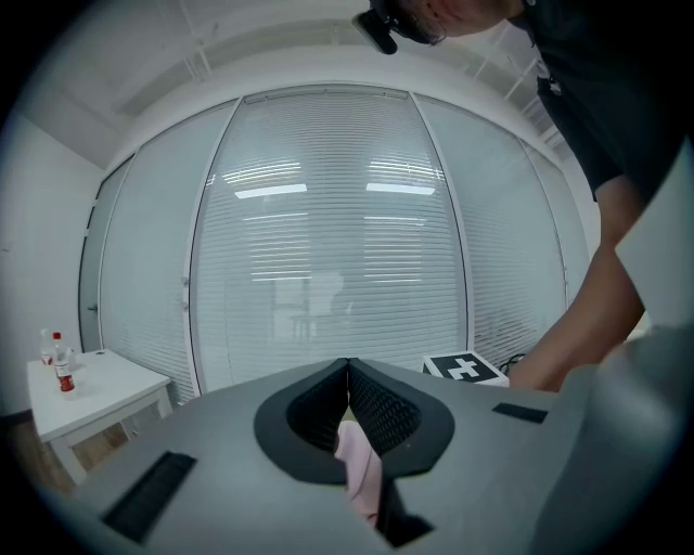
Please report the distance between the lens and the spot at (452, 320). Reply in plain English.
I'd say 56.7cm.

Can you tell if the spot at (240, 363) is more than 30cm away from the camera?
Yep

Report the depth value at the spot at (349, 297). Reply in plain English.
55.6cm or so.

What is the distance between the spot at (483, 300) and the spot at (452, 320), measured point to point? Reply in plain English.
They're about 18.2cm apart.

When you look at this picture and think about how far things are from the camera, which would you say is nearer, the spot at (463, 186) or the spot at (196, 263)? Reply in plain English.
the spot at (196, 263)

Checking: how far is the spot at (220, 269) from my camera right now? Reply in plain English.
Depth: 53.8cm.

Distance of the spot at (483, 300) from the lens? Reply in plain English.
Its depth is about 58.0cm.

